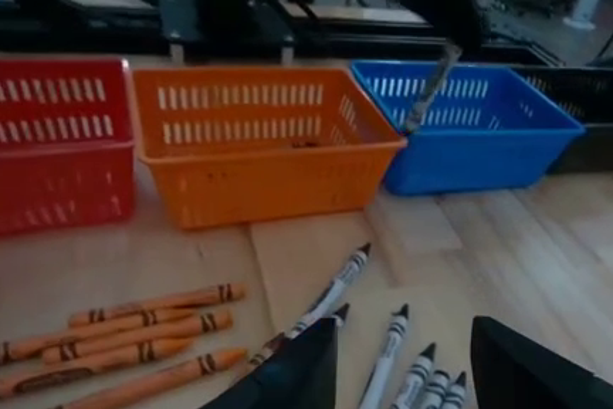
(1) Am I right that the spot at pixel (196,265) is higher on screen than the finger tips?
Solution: Yes.
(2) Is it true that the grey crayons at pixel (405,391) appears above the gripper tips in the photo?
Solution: No.
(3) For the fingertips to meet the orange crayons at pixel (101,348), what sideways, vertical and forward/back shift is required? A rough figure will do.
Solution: Left 13 cm, down 6 cm, forward 8 cm.
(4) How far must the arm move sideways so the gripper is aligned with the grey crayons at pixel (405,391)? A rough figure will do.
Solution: Right 1 cm.
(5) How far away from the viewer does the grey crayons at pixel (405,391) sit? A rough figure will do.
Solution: 22 cm.
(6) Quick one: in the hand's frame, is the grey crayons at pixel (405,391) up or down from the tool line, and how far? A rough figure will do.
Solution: Down 8 cm.
